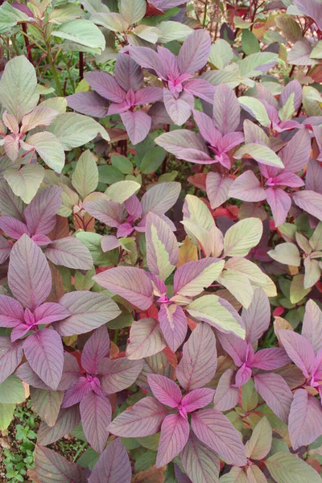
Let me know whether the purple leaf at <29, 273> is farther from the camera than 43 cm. yes
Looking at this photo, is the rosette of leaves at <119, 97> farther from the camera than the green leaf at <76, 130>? yes
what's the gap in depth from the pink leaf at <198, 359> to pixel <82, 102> 29.6 cm
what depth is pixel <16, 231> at 101.8 cm
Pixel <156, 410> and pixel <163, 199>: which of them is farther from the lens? pixel <163, 199>
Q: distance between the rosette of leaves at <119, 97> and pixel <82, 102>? 7.1 cm
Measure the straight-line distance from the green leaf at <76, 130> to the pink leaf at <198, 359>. 41.9 cm
